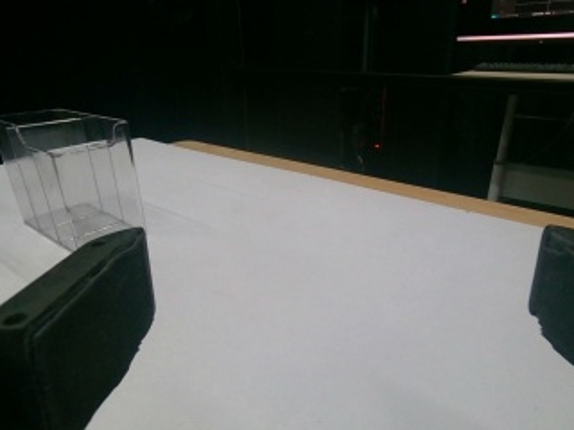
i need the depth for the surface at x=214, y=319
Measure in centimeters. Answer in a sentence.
Seen from the camera, the surface at x=214, y=319 lies at a depth of 24.3 centimeters.
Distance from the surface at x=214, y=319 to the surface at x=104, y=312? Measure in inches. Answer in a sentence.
The segment joining the surface at x=104, y=312 and the surface at x=214, y=319 has a length of 6.9 inches.
